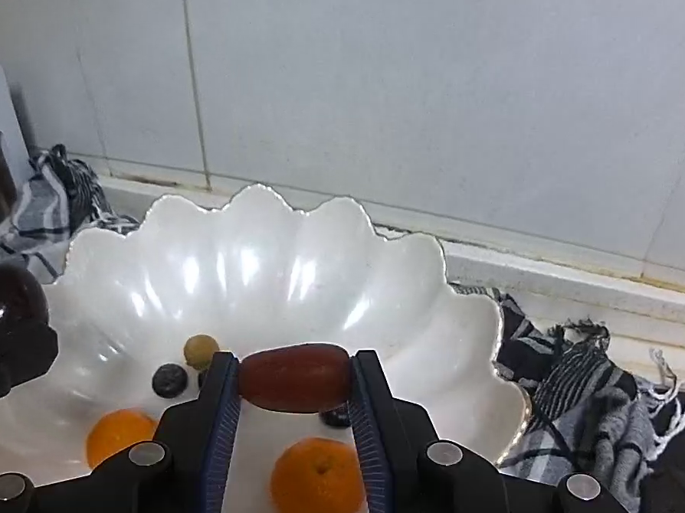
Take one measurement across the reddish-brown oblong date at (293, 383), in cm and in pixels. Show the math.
Real size: about 1.8 cm
Edges: (292, 345), (295, 412)
Size in the image = sqrt((295 - 292)^2 + (412 - 345)^2) = 67 px
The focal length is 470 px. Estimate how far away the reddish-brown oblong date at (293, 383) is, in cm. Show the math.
Distance = focal length * real size / size in the image = 470 * 1.8 / 67 = 12.6 cm
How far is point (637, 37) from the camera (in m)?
0.193
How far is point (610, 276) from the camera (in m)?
0.286
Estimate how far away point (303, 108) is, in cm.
30.2
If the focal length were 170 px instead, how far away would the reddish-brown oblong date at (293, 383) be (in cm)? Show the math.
Distance = focal length * real size / size in the image = 170 * 1.8 / 67 = 4.6 cm
